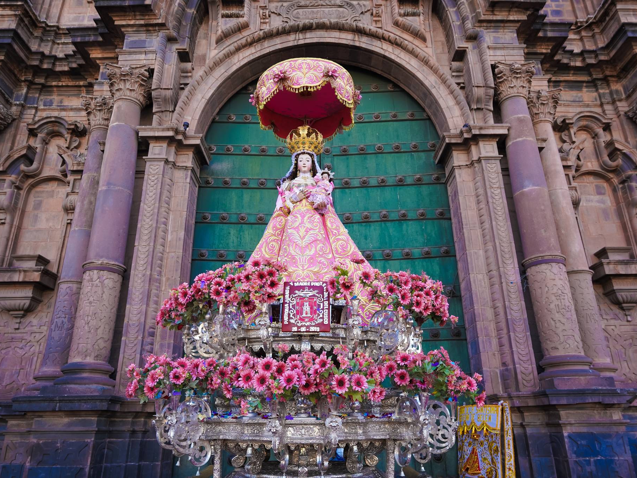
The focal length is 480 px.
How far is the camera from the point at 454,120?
8823 millimetres

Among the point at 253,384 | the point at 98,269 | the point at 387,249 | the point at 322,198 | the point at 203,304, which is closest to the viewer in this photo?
the point at 253,384

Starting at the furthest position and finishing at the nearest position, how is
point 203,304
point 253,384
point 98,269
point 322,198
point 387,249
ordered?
point 387,249 → point 98,269 → point 322,198 → point 203,304 → point 253,384

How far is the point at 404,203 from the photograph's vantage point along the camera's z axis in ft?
30.0

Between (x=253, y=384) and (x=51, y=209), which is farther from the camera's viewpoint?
(x=51, y=209)

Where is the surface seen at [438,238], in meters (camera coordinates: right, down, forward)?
(2.19, -0.01, 8.83)

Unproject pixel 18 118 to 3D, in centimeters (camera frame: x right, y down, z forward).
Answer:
(-612, -246, 986)

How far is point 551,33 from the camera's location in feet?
30.9

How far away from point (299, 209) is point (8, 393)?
6143 mm

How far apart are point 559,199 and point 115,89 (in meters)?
7.90

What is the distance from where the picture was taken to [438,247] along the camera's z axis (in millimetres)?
8739

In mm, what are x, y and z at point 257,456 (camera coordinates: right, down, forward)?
(-560, 1982, 4405)

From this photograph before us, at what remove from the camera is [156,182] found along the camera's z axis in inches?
320

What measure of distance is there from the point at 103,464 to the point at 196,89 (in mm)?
6422

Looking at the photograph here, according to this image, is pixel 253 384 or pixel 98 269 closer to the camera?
pixel 253 384

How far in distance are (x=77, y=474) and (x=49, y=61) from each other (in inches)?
319

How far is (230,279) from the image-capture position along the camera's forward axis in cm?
457

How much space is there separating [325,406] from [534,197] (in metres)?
5.33

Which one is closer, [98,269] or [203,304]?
[203,304]

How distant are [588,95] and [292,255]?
807 cm

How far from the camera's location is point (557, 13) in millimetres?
10613

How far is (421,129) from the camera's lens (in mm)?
9700

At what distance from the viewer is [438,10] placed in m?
9.81
